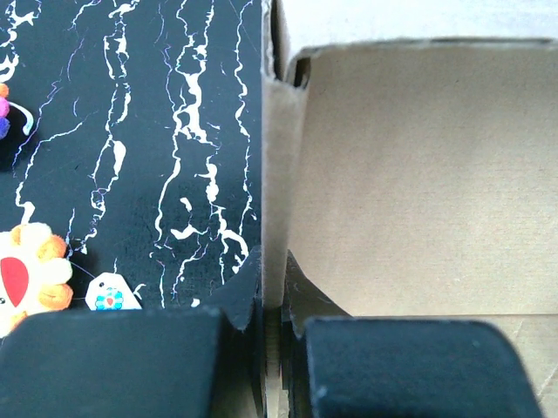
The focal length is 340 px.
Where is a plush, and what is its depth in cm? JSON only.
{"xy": [36, 272], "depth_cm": 19.6}
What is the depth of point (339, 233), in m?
0.163
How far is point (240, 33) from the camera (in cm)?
28.0
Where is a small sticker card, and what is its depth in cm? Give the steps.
Position in the image: (109, 293)
Endpoints: (87, 291), (131, 291)
Apparent span = 131 - 87 = 44 px
Actual span: about 2.8 cm
Depth = focal length * actual span / apparent span = 340 * 2.8 / 44 = 21.6 cm
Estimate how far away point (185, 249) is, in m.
0.225
